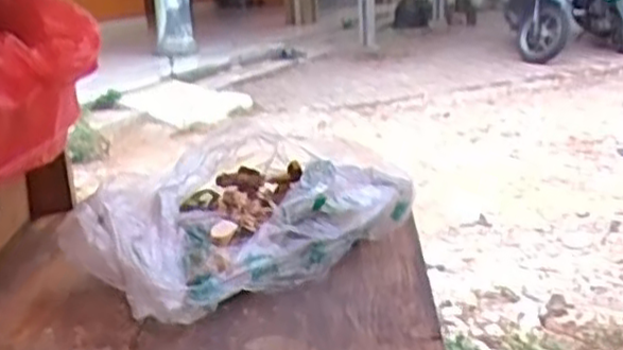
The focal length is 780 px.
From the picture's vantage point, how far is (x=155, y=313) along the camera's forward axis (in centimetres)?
59.9

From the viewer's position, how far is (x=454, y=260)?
263.0cm

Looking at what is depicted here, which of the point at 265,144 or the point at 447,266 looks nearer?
the point at 265,144

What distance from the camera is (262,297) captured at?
0.633 meters

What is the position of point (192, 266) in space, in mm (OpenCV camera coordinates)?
(-98, 76, 645)

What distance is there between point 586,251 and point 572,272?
6.12 inches

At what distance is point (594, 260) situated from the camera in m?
2.545

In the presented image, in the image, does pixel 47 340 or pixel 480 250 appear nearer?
pixel 47 340

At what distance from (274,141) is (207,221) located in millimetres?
151

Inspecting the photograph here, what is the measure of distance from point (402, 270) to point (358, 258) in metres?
0.043

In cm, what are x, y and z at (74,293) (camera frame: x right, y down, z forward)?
(-20.4, 10.2, 67.7)

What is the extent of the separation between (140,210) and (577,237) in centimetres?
230.2

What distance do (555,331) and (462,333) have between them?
26.8cm

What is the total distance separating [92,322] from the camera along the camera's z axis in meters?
0.627

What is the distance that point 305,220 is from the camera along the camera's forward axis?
698 mm

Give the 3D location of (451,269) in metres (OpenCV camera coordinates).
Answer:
(0.464, 0.315, 2.568)

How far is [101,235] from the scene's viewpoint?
64.5cm

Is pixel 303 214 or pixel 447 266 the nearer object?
pixel 303 214

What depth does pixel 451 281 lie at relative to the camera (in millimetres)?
2486

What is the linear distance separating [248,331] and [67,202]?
391 mm

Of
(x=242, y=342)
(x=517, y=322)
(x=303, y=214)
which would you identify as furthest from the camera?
(x=517, y=322)

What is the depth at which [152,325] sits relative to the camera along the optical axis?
0.608 meters

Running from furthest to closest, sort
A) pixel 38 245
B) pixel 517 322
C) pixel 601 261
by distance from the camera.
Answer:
1. pixel 601 261
2. pixel 517 322
3. pixel 38 245
